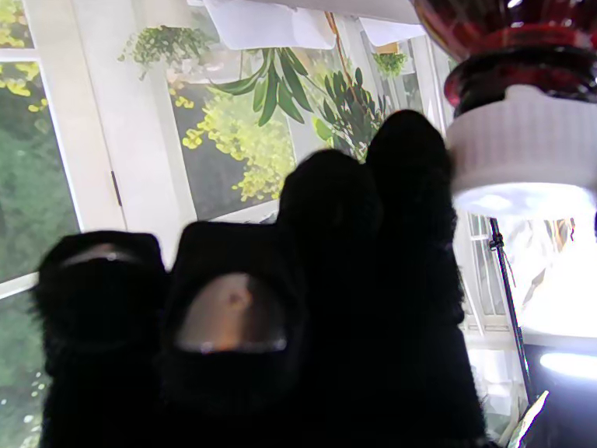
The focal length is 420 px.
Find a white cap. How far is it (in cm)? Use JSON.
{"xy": [530, 142], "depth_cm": 10.4}
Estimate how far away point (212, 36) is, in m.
0.561
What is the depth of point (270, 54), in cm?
64.4
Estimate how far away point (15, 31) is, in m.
0.395
